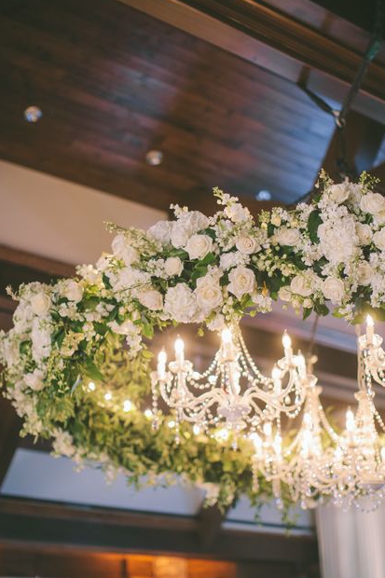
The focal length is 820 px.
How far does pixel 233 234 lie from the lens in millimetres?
3238

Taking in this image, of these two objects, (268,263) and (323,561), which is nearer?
(268,263)

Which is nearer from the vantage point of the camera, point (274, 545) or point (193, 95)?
point (193, 95)

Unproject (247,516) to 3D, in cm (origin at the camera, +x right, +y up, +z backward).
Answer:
(62, -258, -928)

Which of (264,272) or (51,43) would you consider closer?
(264,272)

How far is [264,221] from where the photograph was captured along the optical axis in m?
3.26

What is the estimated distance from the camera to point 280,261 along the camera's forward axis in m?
3.24

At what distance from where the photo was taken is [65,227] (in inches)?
233

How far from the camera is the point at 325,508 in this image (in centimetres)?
939

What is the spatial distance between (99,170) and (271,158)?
129 centimetres

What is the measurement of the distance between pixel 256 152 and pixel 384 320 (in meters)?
3.14

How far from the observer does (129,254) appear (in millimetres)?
3333

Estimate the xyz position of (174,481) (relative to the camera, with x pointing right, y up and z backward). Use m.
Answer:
(-0.13, -1.46, -6.24)

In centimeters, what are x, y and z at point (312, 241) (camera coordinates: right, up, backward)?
(47, 18, -319)

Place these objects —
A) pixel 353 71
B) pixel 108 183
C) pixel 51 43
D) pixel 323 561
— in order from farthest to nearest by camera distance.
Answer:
pixel 323 561
pixel 108 183
pixel 51 43
pixel 353 71

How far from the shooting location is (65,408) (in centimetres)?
413

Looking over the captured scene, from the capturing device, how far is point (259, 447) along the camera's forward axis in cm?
514

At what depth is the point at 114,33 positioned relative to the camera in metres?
5.01

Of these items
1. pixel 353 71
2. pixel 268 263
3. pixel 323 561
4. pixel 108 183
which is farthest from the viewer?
pixel 323 561

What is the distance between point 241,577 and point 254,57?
264 inches

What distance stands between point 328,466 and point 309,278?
2.30 m

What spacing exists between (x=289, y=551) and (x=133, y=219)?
16.3ft

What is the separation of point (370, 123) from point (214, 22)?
6.84 feet
